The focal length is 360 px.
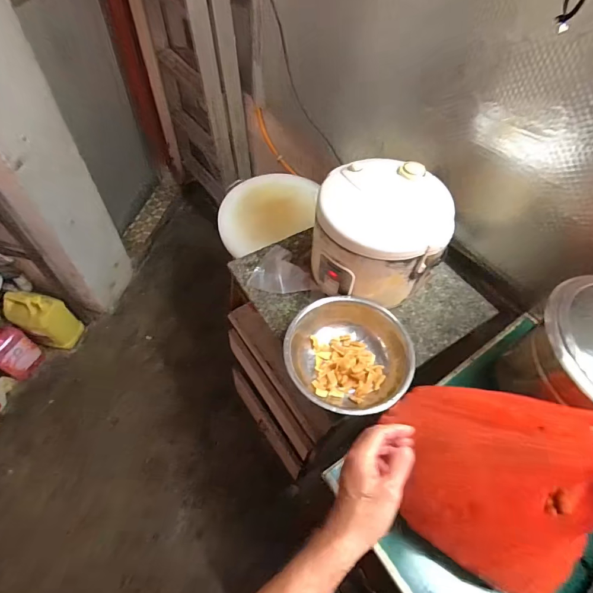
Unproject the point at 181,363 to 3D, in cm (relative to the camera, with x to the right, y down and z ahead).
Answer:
(-53.4, 31.1, 165.2)

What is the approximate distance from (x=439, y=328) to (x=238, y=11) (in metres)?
1.26

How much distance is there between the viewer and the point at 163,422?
1.52 meters

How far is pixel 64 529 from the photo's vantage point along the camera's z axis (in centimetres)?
118.9

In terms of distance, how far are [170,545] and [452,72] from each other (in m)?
1.61

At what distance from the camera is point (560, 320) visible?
0.52 m

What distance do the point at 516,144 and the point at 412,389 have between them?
51.7cm

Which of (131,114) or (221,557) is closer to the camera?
(221,557)

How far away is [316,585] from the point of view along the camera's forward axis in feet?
1.14

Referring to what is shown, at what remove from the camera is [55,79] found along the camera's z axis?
52.66 inches

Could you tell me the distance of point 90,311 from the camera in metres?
1.57

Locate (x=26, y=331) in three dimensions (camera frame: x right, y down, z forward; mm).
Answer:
(-1047, 134, 1383)

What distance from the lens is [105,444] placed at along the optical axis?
1.43 metres

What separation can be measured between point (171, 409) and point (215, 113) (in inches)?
49.03

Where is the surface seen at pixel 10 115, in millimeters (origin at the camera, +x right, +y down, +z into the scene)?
(-787, -498, 981)

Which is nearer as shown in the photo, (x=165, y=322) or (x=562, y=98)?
(x=562, y=98)

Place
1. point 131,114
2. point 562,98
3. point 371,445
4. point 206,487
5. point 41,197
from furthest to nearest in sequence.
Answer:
point 131,114 > point 206,487 > point 41,197 > point 562,98 > point 371,445

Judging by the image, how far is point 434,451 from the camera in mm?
547

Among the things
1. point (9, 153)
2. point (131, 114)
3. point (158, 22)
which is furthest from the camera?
point (131, 114)

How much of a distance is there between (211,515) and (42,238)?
3.777 feet

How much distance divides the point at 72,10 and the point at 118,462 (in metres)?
1.72

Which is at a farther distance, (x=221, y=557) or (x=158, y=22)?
(x=158, y=22)

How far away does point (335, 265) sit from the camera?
699mm
